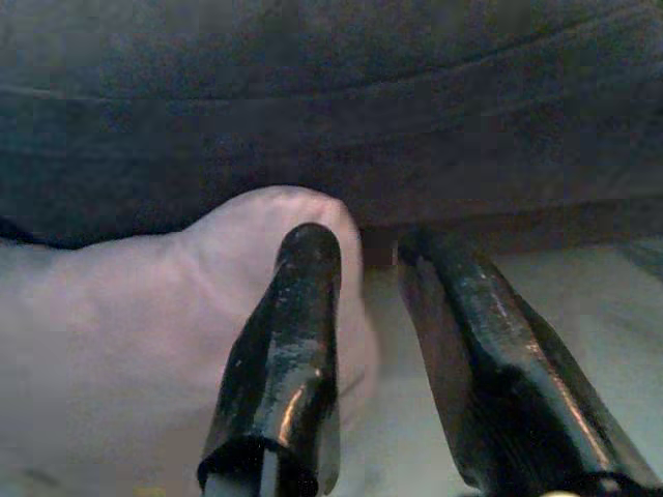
Operator: Quick sanity check: the point at [496, 148] more than 20 cm out from the camera?
Robot: yes
Operator: distance from camera to the point at [506, 321]?
Robot: Around 6.1 cm.
Operator: How far does the camera sit from the point at [22, 472]?
Robot: The camera is 38.2 cm from the point at [22, 472].
Operator: Compute the depth of the point at [40, 130] in camera coordinates.
Robot: The point at [40, 130] sits about 27.7 cm away.
Operator: How far are the point at [22, 472] and the point at [213, 310] from each other?
Robot: About 26.5 cm apart.
Operator: Estimate how far from the lens the point at [207, 268] is.
Robot: 30.2 cm from the camera.
Operator: Give the 3D distance separating the point at [496, 148] and the point at [207, 268].
Robot: Estimated: 23.7 cm.
Operator: Say the depth of the point at [194, 21].
Robot: 25.8 cm from the camera.
